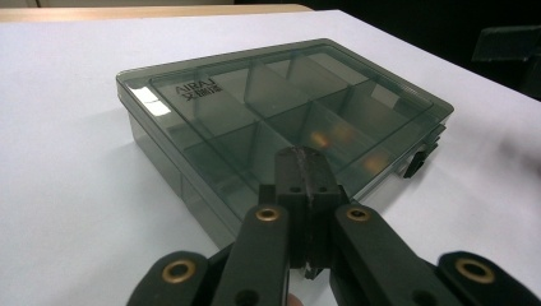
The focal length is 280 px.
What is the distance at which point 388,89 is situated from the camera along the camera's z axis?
233 mm

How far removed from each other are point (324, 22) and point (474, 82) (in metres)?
0.249

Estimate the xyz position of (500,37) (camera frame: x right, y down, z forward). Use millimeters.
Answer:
(180, -90, 215)

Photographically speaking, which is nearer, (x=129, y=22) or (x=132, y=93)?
(x=132, y=93)

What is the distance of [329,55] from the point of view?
0.262 m

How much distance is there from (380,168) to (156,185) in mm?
125

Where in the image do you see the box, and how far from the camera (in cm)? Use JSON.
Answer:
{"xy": [268, 109], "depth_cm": 16.9}

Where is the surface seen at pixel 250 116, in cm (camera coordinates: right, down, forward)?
(-1.1, -2.1, 15.7)

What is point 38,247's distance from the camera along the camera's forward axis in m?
0.123

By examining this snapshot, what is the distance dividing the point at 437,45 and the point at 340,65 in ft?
2.408

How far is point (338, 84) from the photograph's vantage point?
214mm

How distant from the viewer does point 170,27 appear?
12.78 inches

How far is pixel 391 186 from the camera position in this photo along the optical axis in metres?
0.200

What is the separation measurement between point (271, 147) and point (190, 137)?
1.61 inches

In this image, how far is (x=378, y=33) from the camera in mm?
488

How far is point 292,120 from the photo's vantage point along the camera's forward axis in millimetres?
168

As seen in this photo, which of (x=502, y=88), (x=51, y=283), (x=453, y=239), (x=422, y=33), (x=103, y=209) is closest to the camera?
(x=51, y=283)

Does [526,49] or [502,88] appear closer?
[526,49]
